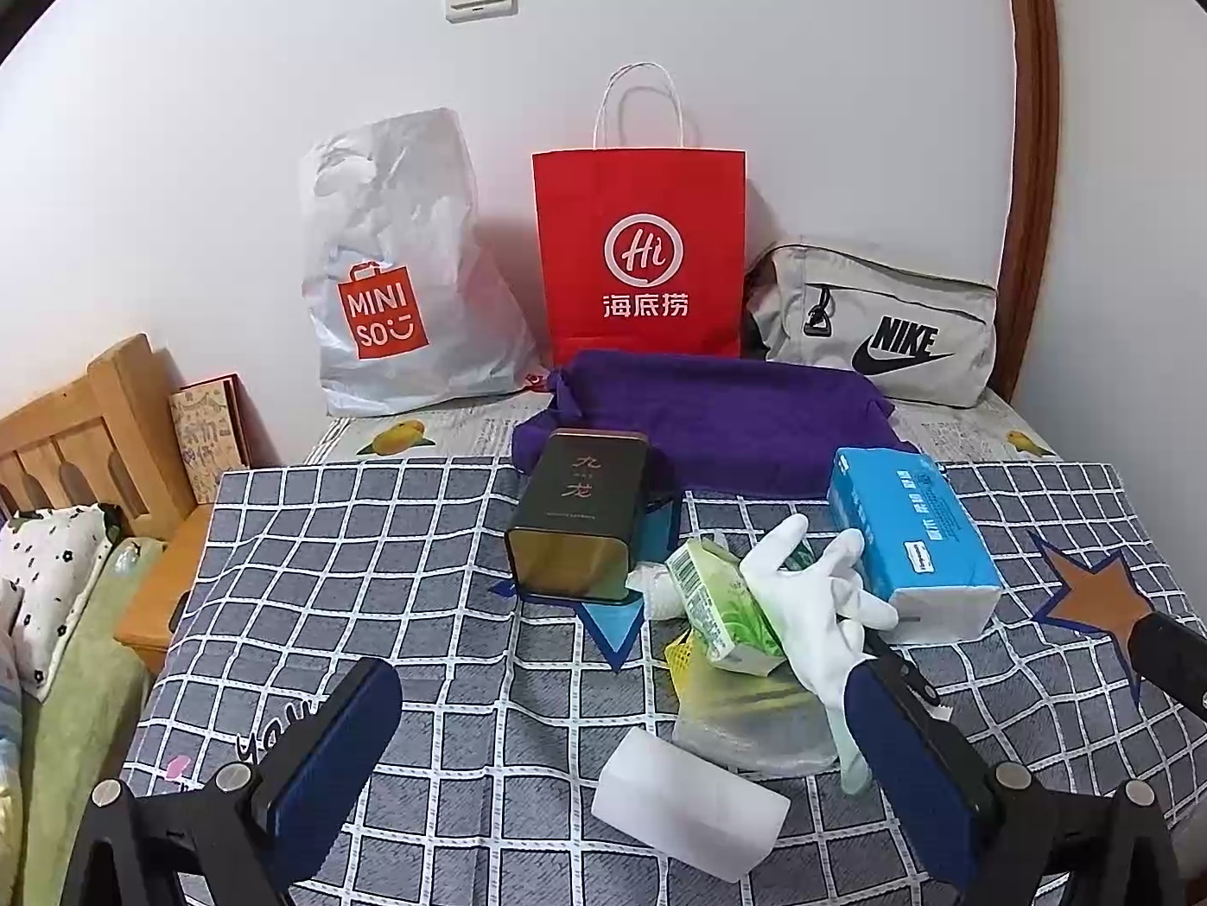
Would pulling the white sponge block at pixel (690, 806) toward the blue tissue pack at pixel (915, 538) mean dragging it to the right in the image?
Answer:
yes
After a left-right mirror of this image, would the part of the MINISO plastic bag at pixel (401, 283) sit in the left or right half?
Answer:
right
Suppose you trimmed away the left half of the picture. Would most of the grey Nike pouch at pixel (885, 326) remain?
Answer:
yes
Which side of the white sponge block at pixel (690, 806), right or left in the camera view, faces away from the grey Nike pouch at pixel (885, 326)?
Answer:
left
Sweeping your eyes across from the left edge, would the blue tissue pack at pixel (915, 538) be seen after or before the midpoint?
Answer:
after
